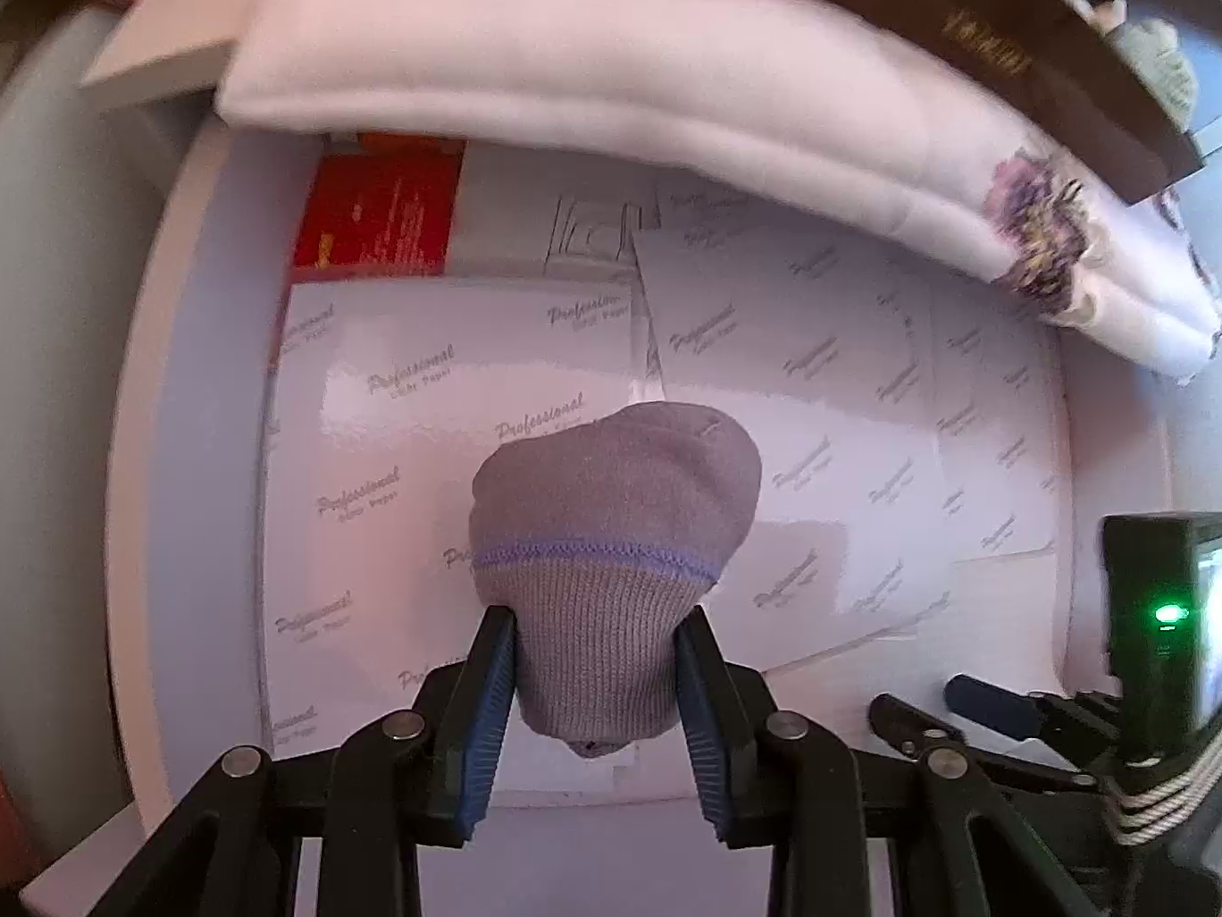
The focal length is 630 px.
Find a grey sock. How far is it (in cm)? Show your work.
Location: (602, 529)
Opposite edges: (588, 424), (676, 716)
Size in the image = sqrt((676 - 588)**2 + (716 - 424)**2) = 305 px
True size ~ 5.8 cm
Depth = focal length * true size / size in the image = 630 * 5.8 / 305 = 12.0 cm
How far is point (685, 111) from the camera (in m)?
0.130
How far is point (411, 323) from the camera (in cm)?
21.2
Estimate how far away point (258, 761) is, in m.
0.067
